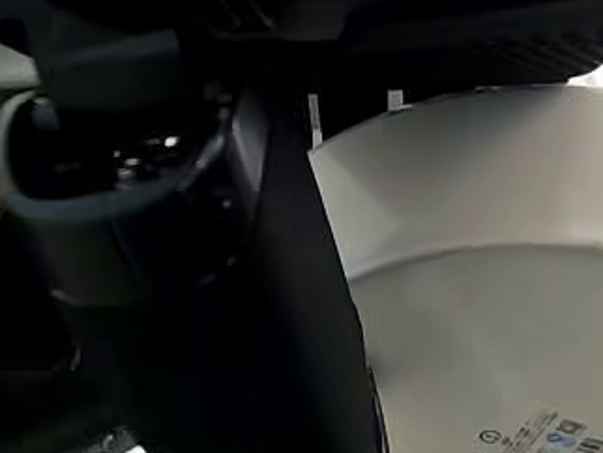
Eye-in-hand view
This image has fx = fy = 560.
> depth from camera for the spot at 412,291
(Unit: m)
0.104 m
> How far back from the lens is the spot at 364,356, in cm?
8.0 cm
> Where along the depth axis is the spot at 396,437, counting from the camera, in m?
0.134 m
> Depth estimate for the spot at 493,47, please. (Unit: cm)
7.0 cm
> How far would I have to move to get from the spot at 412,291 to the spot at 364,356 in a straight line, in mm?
28 mm
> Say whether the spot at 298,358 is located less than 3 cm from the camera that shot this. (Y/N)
N
